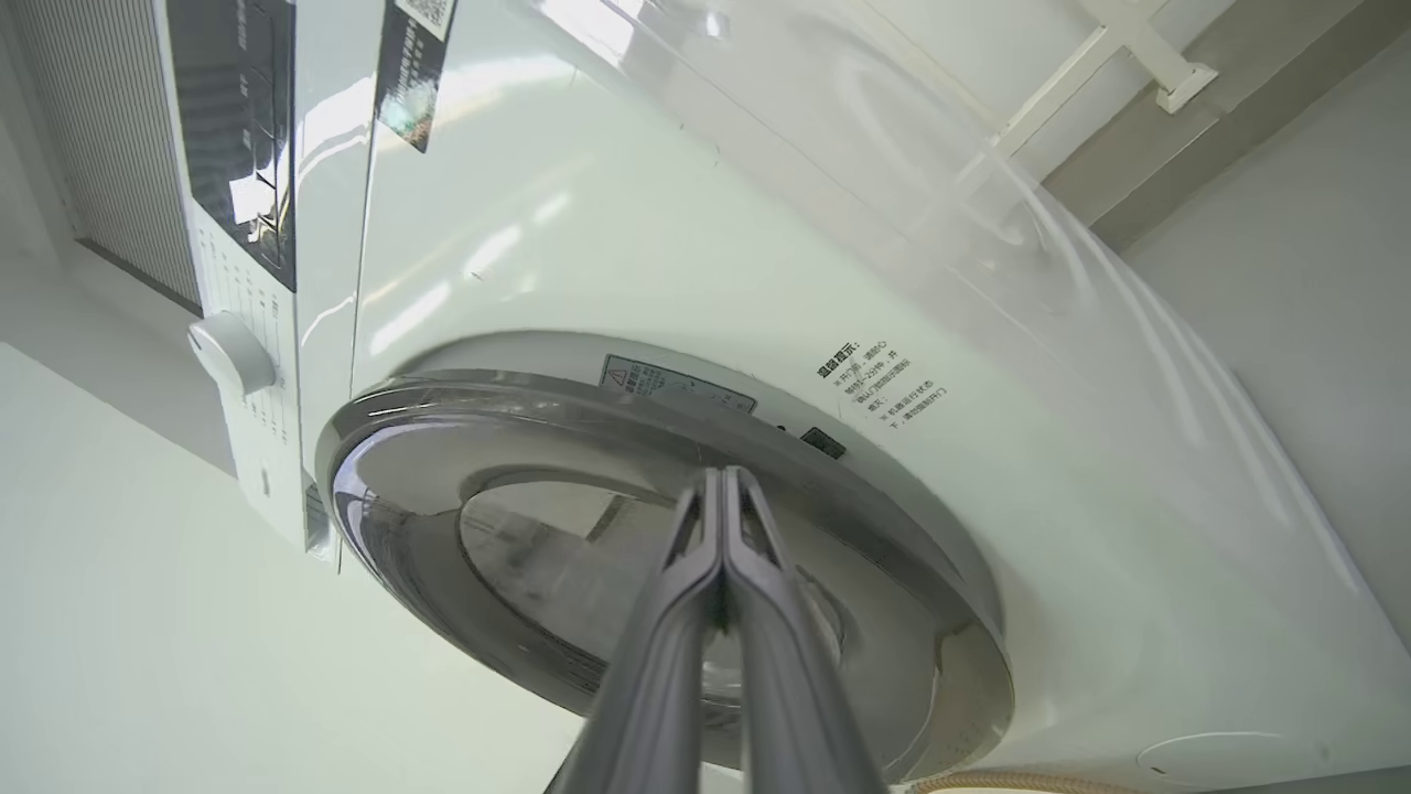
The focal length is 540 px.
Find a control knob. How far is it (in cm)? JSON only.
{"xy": [230, 353], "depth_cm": 30.6}
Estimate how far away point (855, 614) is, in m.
0.22
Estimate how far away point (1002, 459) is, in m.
0.19
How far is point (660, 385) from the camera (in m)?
0.20
